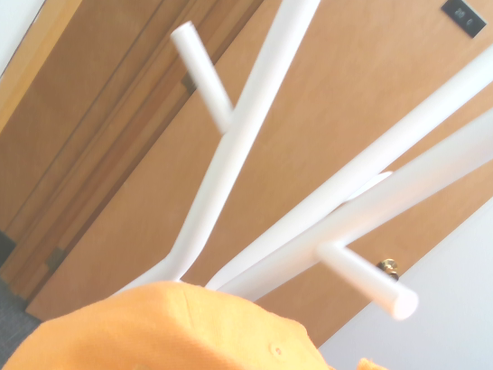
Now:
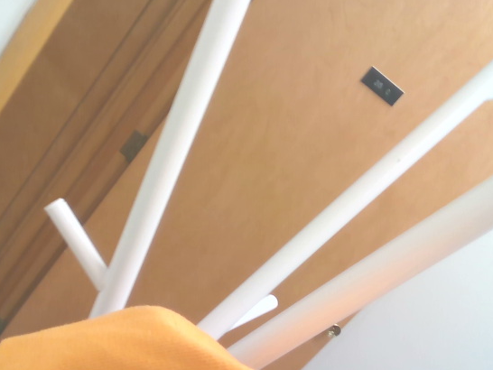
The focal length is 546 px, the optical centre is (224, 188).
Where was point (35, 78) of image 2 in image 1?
[98, 5]
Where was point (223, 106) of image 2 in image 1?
hidden
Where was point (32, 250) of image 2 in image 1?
[91, 182]
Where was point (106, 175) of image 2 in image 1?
[166, 107]
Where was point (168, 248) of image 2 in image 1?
hidden
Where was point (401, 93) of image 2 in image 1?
[483, 24]
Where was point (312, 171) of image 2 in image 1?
[381, 108]
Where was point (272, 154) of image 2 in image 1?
[339, 88]
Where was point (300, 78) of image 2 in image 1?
[375, 5]
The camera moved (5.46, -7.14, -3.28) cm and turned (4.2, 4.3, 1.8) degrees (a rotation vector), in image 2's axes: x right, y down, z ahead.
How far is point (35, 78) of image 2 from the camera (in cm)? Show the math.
Same point in image 1: (98, 5)
Lens distortion: small
With the camera's turn undone = (98, 5) rotated by (-4.2, -4.3, -1.8) degrees = (52, 50)
Shift in y = 50 - 78 = -28 px
Pixels from centre = 50 - 188 = -138 px
Depth = (focal length * move down - pixels from centre * move ahead) / shift = (546 * (-7.14) - (-138) * (-3.28)) / (-28) = (-3898.44 - 452.64) / (-28) = -4351.08 / (-28) = 155.4 cm
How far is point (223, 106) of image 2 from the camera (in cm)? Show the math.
Same point in image 1: hidden, so can't triangulate
Estimated depth: about 149.9 cm
